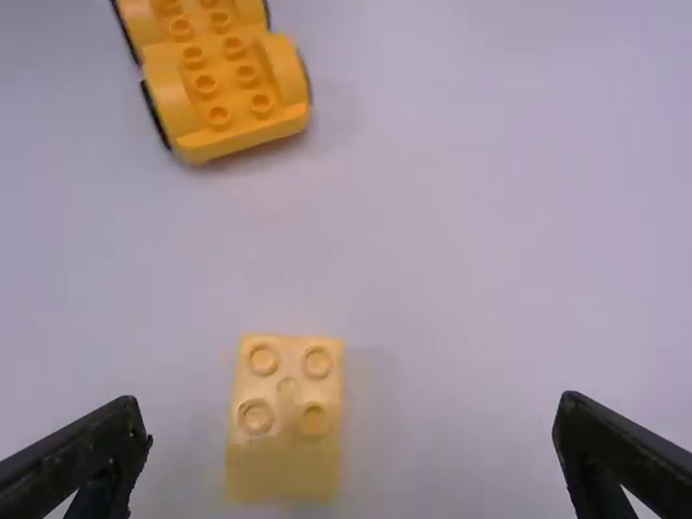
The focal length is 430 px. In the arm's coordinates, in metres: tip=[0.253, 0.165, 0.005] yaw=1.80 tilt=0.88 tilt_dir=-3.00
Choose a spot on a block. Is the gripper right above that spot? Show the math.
Block: at (284, 415)
Going straight down, the gripper lands at: (341, 427)
Gap right in the picture ~ -0.016 m
Gap up in the picture ~ 0.004 m
Picture right, in the arm's axes = (cos(yaw), sin(yaw)) = (cos(1.80), sin(1.80)) = (-0.227, 0.974)
Picture up, in the arm's axes = (-sin(yaw), cos(yaw)) = (-0.974, -0.227)
Move = gap right * picture right + gap up * picture up = -0.016 * (-0.227, 0.974) + 0.004 * (-0.974, -0.227) = (0.000, -0.016) m
Goal = tip + move = (0.253, 0.165) + (0.000, -0.016) = (0.253, 0.149) m
Length of the move = sqrt(0.000**2 + (-0.016)**2) = 0.016 m
Lined up (within 0.02 m)? 0.016 < 0.02, so yes
